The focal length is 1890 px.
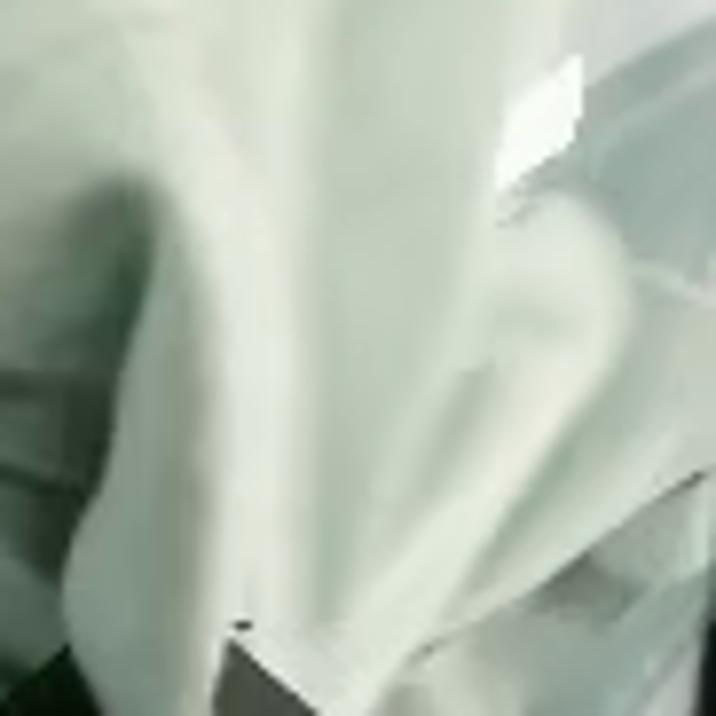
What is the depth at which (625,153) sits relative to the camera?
532 millimetres

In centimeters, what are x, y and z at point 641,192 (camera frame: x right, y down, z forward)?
(8.1, -4.7, 55.2)

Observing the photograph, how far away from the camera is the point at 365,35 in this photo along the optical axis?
1.182 feet

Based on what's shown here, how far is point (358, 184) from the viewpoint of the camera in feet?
1.21

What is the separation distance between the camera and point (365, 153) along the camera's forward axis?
367 millimetres

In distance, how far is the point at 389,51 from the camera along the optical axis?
366mm

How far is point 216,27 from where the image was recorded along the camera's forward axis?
0.32 m

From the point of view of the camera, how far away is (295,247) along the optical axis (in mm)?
358

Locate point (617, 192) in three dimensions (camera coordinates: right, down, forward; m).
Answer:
(0.072, -0.046, 0.534)

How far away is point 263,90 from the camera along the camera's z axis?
336 mm

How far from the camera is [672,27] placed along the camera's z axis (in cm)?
54.1

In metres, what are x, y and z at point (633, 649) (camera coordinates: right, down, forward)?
(0.093, 0.099, 0.651)
